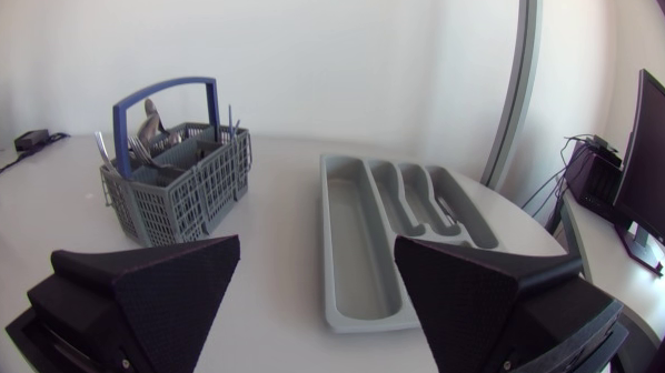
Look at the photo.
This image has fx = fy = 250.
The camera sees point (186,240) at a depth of 27.7 cm.
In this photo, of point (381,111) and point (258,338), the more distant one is point (381,111).
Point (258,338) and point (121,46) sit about 90.0 cm from each other.
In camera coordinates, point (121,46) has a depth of 50.3 cm.
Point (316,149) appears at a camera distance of 67.9 cm.
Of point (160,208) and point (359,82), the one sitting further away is point (359,82).
